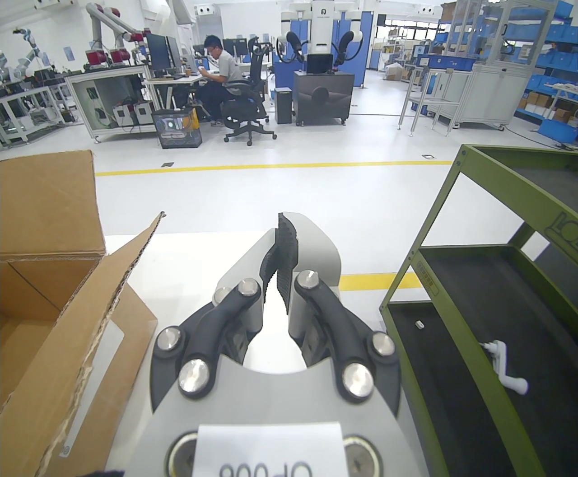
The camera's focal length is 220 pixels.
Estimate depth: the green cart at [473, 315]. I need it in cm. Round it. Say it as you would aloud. fifty-two centimetres
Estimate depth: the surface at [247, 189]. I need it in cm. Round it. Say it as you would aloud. one hundred eighty-seven centimetres
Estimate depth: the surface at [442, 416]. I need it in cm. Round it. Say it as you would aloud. fifty-nine centimetres
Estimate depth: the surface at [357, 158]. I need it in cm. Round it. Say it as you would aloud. two hundred twenty-eight centimetres
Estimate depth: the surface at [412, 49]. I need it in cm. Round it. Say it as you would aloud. four hundred fifty-eight centimetres
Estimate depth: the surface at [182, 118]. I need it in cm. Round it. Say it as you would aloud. two hundred fifty-three centimetres
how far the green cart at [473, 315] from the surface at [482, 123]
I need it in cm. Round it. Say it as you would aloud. four hundred twenty-four centimetres
